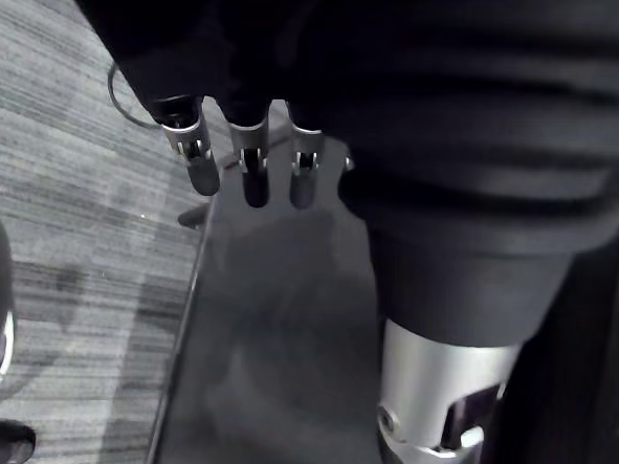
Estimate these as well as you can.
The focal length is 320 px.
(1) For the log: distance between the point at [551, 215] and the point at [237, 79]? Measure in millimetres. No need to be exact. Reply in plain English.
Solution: Looks like 60 mm.
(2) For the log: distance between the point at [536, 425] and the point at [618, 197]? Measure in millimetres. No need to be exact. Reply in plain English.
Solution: Looks like 90 mm.
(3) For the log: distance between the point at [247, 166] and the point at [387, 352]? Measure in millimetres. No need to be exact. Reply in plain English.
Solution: Looks like 112 mm.
